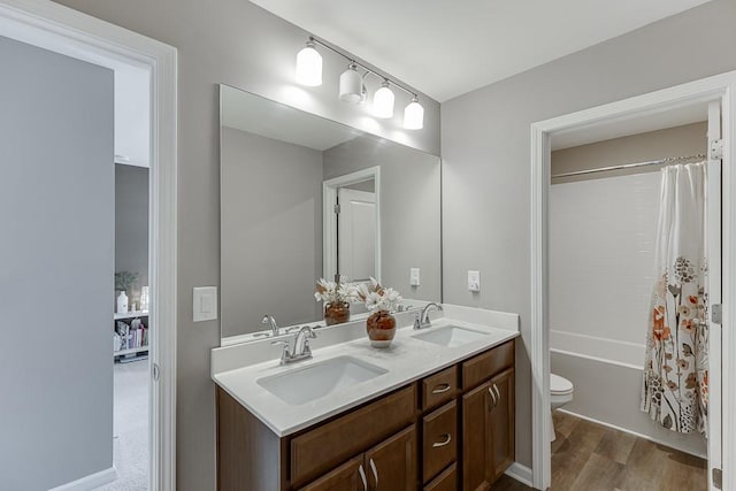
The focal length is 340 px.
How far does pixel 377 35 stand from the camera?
174 centimetres

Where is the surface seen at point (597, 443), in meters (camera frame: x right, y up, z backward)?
(1.62, -1.39, -2.41)

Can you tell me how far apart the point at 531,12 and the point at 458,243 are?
4.46ft

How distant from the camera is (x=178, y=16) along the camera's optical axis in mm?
1296

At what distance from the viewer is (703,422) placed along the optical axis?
223 centimetres

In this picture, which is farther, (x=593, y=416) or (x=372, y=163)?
(x=593, y=416)

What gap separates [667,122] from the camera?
2.74 metres

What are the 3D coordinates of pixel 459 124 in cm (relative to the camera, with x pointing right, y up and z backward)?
(64, 85, -241)

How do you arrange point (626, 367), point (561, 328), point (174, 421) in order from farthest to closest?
1. point (561, 328)
2. point (626, 367)
3. point (174, 421)

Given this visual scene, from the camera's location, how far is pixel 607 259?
3.23m

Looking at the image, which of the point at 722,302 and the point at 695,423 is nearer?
the point at 722,302

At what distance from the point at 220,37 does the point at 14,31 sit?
2.07 ft

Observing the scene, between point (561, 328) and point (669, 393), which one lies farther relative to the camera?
point (561, 328)

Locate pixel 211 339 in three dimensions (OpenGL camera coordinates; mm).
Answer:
(-626, -376, -1363)

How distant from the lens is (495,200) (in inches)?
87.0

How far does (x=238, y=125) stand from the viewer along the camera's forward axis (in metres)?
1.48

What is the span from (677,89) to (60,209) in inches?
125

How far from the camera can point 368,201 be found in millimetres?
2135

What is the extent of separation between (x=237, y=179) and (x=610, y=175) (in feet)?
11.0

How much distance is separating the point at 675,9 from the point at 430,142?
1.35 m

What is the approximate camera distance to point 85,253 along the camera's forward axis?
1961 mm

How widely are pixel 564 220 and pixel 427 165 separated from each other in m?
1.93

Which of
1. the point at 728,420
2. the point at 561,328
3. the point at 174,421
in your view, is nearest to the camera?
the point at 174,421
